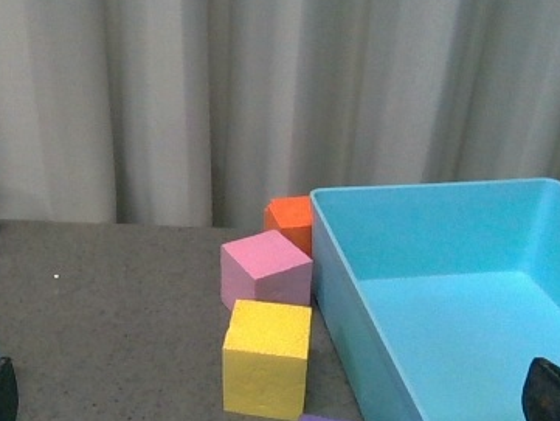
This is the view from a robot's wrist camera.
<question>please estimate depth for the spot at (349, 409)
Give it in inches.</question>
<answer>18.4</answer>
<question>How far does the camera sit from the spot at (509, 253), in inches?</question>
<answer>25.1</answer>
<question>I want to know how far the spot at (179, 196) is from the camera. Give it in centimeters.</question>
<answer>69.8</answer>
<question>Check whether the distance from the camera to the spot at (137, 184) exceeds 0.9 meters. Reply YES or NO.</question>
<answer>NO</answer>
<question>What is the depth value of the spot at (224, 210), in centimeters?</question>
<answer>74.6</answer>
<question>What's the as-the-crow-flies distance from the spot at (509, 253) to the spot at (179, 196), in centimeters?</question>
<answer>35.1</answer>
